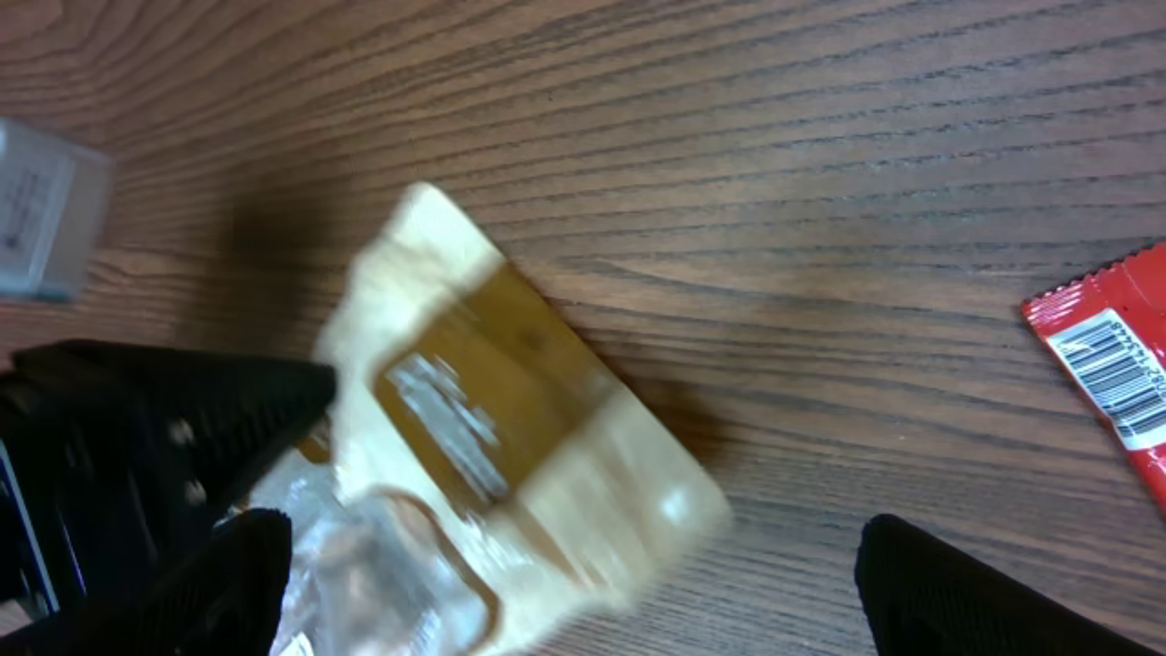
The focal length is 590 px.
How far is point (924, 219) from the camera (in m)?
0.163
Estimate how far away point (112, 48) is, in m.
0.279
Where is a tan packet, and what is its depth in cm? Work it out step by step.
Position in the image: (496, 434)
Edges: (350, 286), (627, 606)
Size in the image = √((627 − 350)² + (606 − 286)²) = 423 px
Physical size ≈ 16.0 cm
Depth = focal length × physical size / size in the image = 590 × 16.0 / 423 = 22.3 cm
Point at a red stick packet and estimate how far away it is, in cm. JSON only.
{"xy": [1099, 317], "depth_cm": 14.9}
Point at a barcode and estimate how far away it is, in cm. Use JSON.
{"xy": [1115, 367], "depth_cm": 14.8}
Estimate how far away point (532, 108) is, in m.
0.202
